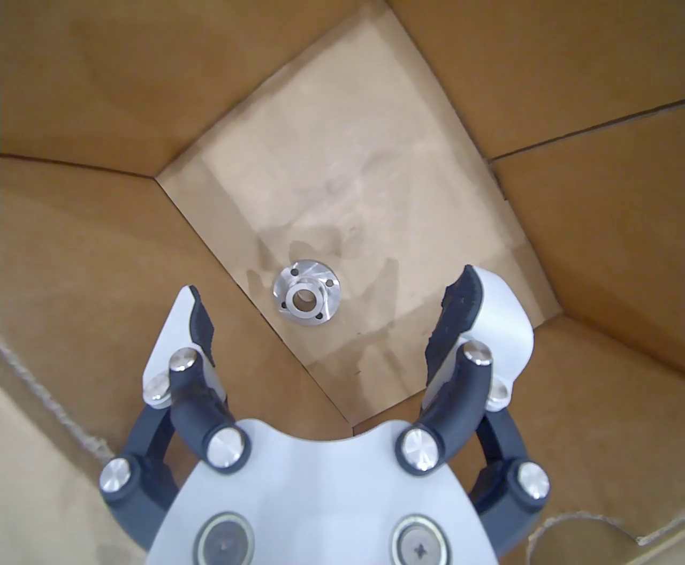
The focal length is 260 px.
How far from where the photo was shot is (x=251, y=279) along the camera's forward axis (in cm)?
21.8

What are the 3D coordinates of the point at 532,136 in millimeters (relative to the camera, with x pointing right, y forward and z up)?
(113, 136, 76)

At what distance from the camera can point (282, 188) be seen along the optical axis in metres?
0.200

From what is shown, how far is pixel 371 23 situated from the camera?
0.553 ft

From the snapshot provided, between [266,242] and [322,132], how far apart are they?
0.095 metres

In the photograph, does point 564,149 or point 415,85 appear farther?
point 415,85

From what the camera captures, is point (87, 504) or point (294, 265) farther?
point (294, 265)

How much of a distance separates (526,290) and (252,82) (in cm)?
26.9

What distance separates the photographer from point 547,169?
0.464 ft

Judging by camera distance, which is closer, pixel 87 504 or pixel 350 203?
pixel 87 504

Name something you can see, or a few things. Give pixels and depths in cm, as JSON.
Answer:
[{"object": "box floor", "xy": [349, 176], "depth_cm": 19.5}, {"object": "small round metal flange", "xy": [306, 294], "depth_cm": 20.5}]

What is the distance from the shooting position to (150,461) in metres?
0.066

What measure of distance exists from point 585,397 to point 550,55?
0.629 ft

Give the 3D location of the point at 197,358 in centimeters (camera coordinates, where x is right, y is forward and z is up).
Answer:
(-4.3, 8.0, -2.8)

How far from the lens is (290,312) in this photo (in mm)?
201

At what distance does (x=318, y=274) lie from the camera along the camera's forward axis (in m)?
0.205

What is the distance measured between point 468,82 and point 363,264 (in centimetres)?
14.1

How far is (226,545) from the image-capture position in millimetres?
43
